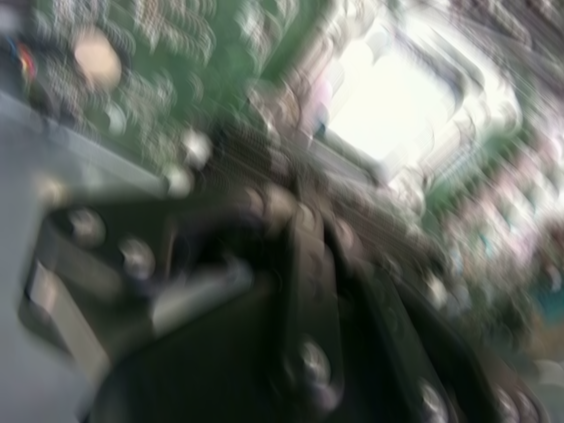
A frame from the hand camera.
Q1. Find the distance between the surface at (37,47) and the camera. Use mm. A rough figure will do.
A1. 137 mm from the camera.

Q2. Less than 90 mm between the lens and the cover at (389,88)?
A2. no

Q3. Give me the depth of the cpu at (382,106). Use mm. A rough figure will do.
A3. 145 mm or so.

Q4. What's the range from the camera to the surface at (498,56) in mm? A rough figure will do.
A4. Roughly 137 mm from the viewpoint.

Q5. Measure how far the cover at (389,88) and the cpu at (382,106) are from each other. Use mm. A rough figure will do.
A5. I'd say 8 mm.

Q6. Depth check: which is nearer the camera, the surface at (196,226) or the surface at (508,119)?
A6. That's the surface at (196,226).

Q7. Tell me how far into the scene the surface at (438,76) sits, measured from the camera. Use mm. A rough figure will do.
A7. The camera is 139 mm from the surface at (438,76).

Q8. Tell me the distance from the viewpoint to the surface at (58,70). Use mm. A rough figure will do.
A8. Maybe 155 mm.

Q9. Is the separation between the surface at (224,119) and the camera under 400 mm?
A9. yes

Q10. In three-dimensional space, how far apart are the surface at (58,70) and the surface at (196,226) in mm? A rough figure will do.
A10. Straight line: 122 mm.

